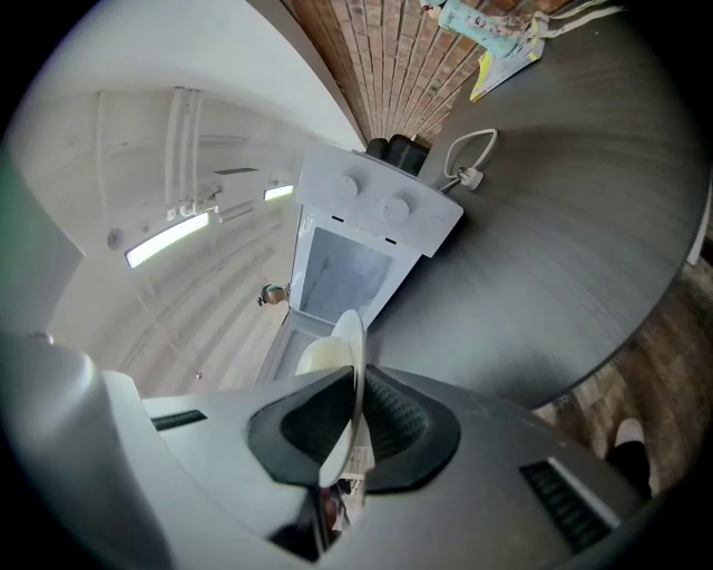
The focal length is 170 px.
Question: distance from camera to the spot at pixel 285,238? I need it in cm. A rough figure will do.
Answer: 500

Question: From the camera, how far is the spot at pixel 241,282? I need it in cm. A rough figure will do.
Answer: 409

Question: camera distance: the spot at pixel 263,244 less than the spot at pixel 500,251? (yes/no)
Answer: no

